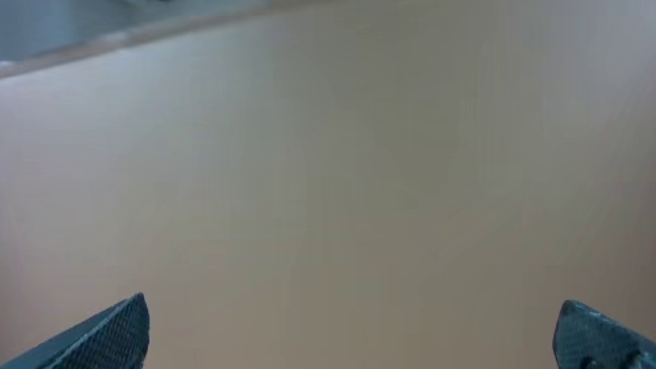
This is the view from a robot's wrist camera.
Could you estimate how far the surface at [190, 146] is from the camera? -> Around 75.1 centimetres.
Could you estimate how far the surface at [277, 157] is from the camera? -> Around 70.8 centimetres.
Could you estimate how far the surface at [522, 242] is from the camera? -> Around 60.6 centimetres.
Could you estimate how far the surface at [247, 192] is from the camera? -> Around 72.5 centimetres.
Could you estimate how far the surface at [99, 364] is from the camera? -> Around 8.2 centimetres.
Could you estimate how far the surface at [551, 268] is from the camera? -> Around 59.6 centimetres.
